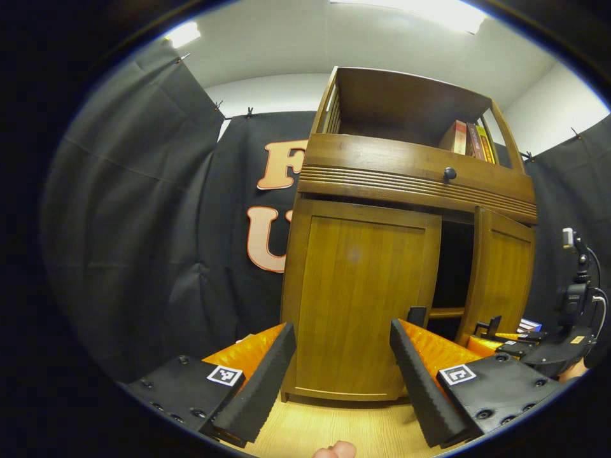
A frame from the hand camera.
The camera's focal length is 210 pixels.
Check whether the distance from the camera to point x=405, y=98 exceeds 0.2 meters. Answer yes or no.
Yes
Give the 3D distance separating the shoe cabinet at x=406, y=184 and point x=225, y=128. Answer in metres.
1.238
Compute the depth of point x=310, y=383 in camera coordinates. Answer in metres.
0.328
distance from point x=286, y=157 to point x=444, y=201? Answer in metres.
0.815
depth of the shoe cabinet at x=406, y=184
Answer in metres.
0.326
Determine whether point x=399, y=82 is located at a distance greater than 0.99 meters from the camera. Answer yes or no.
No
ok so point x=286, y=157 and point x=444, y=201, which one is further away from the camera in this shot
point x=286, y=157
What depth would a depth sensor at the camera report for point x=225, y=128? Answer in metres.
1.101
